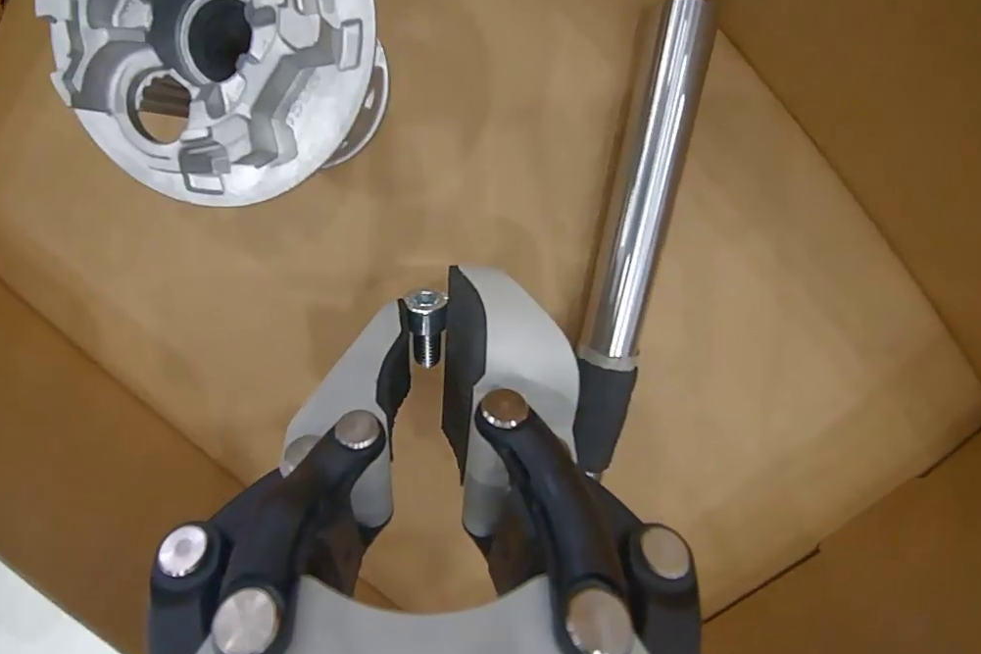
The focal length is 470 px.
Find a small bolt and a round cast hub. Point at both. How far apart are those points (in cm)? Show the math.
Small bolt: at (422, 318), depth ≈ 11.4 cm
Round cast hub: at (210, 58), depth ≈ 7.9 cm
Offset in the image plane ≈ 5.9 cm
Depth offset = 11.4 − 7.9 = 3.5 cm
Straight-line distance = √(offset in the image plane² + depth offset²) = √(5.9² + 3.5²) = 6.9 cm
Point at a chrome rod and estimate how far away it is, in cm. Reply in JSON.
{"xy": [650, 183], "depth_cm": 11.6}
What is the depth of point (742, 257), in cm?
13.0
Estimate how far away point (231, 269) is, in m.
0.145
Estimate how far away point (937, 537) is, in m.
0.131
